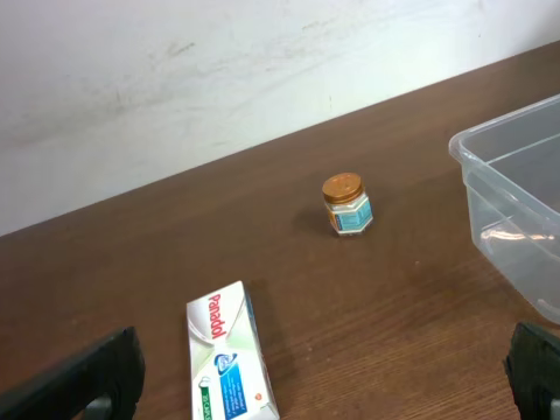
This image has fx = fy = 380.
To pick up the small gold-lidded jar near (347,200), how wide is it across? Tell me briefly.
Around 40 mm across.
Who is nearer to the camera, the small white carton near (230,385) or the small gold-lidded jar near (347,200)? Tell me briefly.
Looks like the small white carton.
Report the point-to-point distance between the small gold-lidded jar near (347,200) and the small white carton near (230,385). Tell me briefly.
Around 187 mm.
Sanity check: how long is the small gold-lidded jar near (347,200) really? Tell me briefly.
Roughly 62 mm.
